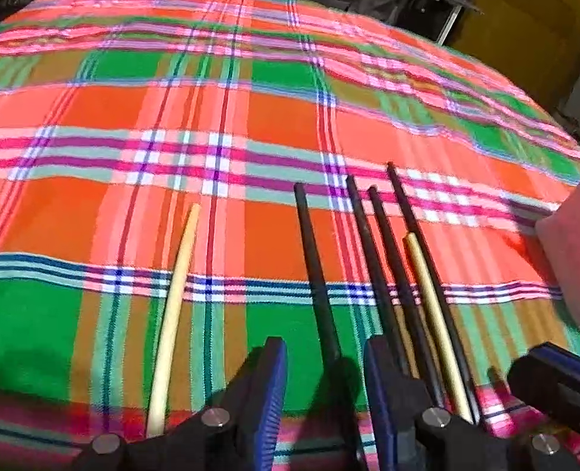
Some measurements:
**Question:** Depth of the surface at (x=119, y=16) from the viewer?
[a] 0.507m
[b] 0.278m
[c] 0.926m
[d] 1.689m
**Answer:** b

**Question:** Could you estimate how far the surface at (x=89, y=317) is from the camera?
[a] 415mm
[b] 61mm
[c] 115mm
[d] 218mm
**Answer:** c

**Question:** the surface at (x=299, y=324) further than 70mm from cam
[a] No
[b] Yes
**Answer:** b

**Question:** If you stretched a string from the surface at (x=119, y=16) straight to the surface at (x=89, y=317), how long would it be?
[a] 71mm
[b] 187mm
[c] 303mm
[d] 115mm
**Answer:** c

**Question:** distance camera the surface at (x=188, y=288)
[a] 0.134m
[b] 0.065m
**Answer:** a

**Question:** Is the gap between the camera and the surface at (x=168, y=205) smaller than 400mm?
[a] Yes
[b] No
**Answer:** a

